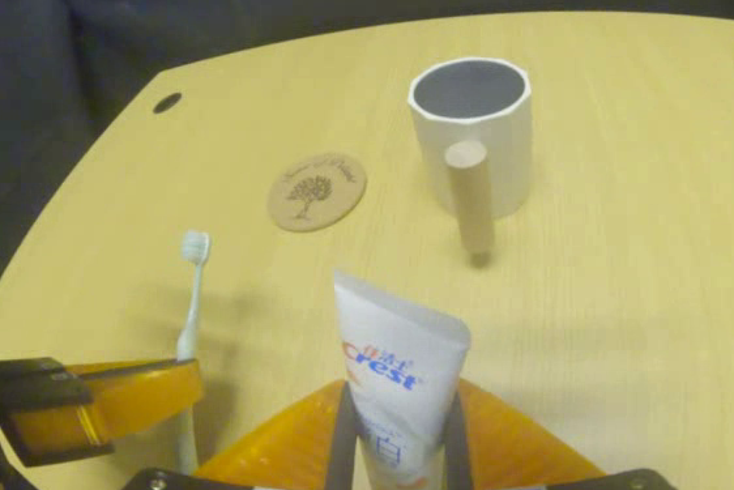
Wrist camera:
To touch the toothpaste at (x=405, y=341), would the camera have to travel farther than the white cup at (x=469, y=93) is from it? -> no
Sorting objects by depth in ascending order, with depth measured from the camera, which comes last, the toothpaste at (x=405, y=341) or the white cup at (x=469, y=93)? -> the white cup
